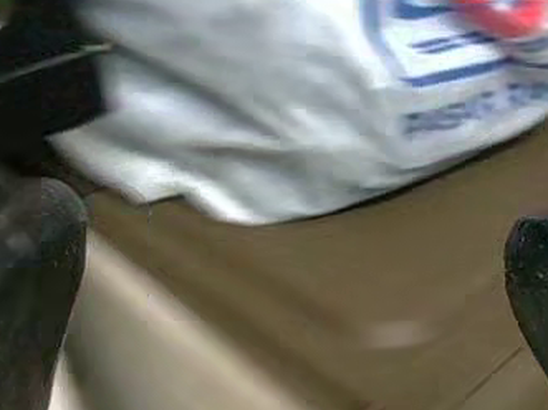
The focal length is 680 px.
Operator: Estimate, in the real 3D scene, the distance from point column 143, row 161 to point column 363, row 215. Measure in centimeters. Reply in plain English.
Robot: The distance from point column 143, row 161 to point column 363, row 215 is 11.3 cm.
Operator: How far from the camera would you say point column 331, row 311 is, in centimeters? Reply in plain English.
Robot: In camera coordinates, point column 331, row 311 has a depth of 26.9 cm.
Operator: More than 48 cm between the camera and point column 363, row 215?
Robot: nope
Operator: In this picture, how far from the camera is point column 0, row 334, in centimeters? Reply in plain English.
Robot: The distance from the camera to point column 0, row 334 is 6.7 cm.
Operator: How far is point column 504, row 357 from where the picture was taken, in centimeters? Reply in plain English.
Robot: Point column 504, row 357 lies at roughly 23.2 cm from the camera.
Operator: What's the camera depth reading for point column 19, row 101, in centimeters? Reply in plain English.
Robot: Looking through the camera, point column 19, row 101 is about 28.9 cm away.
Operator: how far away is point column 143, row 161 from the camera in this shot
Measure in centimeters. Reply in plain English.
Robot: The depth of point column 143, row 161 is 33.7 cm.
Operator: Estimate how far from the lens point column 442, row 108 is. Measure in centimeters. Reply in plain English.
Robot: Point column 442, row 108 sits 33.8 cm from the camera.
